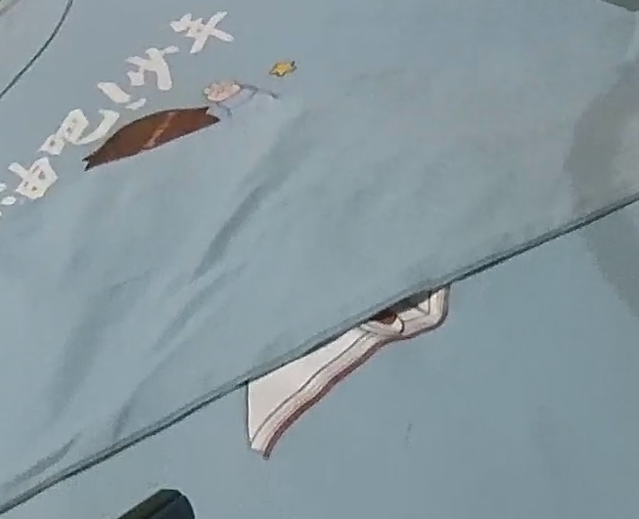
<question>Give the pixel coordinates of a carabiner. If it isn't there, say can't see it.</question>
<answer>can't see it</answer>
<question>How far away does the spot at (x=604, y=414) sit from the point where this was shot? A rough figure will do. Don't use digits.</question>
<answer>nineteen centimetres</answer>
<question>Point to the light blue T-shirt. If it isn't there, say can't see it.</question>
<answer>(x=195, y=217)</answer>
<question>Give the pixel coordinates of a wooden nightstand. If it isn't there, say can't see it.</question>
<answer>can't see it</answer>
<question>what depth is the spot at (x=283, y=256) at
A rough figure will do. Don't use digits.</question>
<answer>twenty-four centimetres</answer>
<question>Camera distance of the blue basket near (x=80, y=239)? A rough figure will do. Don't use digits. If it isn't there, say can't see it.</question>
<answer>can't see it</answer>
